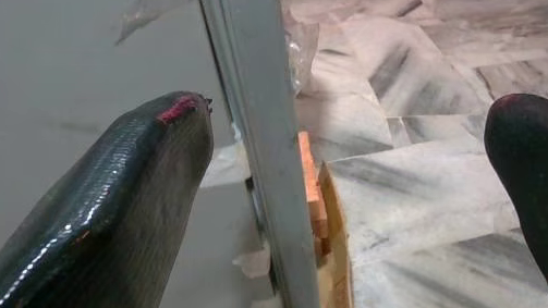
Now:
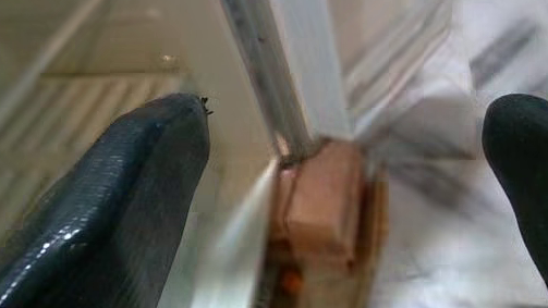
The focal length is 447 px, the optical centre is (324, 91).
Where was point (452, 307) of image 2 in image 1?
[412, 256]
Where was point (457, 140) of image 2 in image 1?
[377, 137]
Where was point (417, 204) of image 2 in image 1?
[362, 189]
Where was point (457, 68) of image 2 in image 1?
[359, 84]
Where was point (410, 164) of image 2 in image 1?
[346, 161]
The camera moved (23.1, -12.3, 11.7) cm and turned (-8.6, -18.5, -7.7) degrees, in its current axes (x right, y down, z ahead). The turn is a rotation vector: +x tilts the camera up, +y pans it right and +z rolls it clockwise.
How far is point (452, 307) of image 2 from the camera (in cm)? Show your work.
In image 1: (412, 256)
Lens distortion: small
With the camera's turn undone = (412, 256) rotated by (8.6, 18.5, 7.7) degrees = (548, 218)
Parallax in x = 548 - 452 = 96 px
Pixels from centre = 548 - 324 = 224 px
Depth = (focal length × move right - pixels from centre × move ahead) / parallax = (447 × 23.1 - 224 × 11.7) / 96 = (10325.7 - 2620.8) / 96 = 7704.9 / 96 = 80.3 cm
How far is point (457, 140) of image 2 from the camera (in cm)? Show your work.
In image 1: (377, 137)
Lens distortion: small
With the camera's turn undone = (377, 137) rotated by (8.6, 18.5, 7.7) degrees = (531, 88)
Parallax in x = 531 - 457 = 74 px
Pixels from centre = 531 - 324 = 207 px
Depth = (focal length × move right - pixels from centre × move ahead) / parallax = (447 × 23.1 - 207 × 11.7) / 74 = (10325.7 - 2421.9) / 74 = 7903.8 / 74 = 106.8 cm
